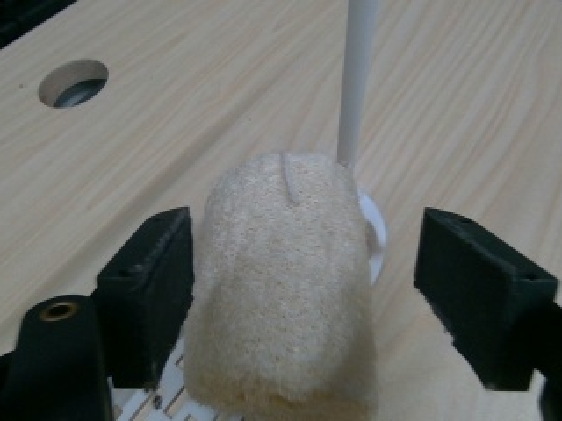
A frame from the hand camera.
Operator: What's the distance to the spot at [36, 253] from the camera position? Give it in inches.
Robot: 7.7 in
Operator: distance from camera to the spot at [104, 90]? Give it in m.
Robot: 0.256 m
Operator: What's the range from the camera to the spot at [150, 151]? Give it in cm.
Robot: 22.5 cm
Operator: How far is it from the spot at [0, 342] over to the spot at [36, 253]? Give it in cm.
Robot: 4.5 cm
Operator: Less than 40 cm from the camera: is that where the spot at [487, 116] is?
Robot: Yes
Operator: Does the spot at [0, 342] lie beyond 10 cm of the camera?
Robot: Yes
